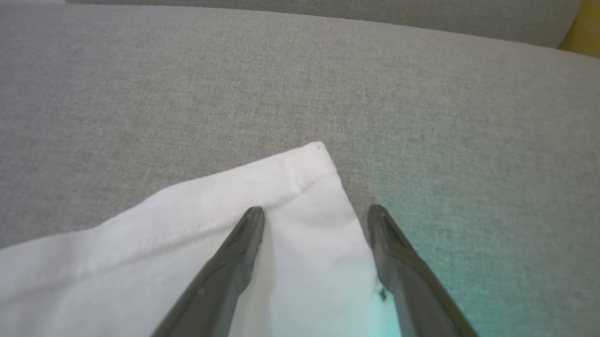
Please tell me the depth of the point at x=304, y=27 as seen from the camera. [inches]

6.1 in

From the camera's point of view, is the point at x=221, y=73 or the point at x=550, y=209 farther away?

The point at x=221, y=73

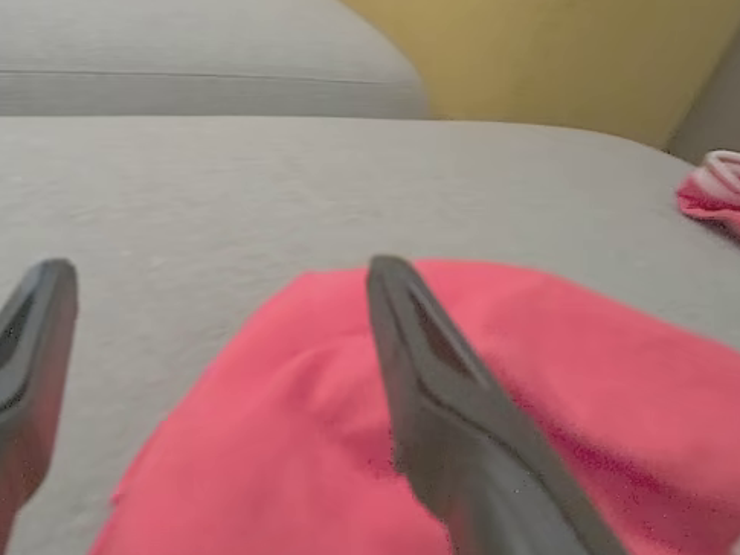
Please tell me the depth of the point at x=315, y=83 as seen from the camera. [inches]

23.6 in

From the camera's point of view, is the point at x=237, y=104 or the point at x=716, y=235 farther away?

The point at x=237, y=104

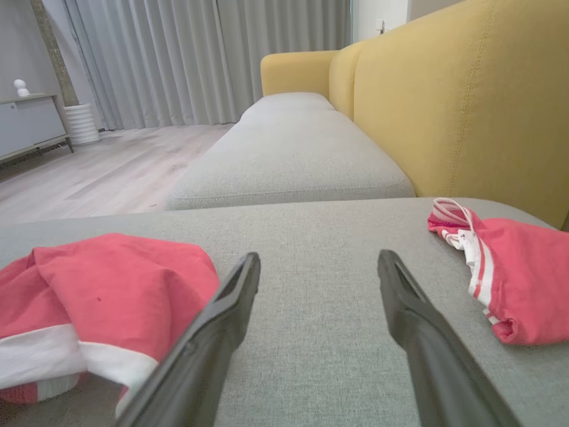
Please tell me the depth of the garment near x=101, y=284 as seen from the camera. [inches]

7.2 in

From the camera's point of view, is the point at x=11, y=40 or the point at x=240, y=66 farther away?

The point at x=240, y=66

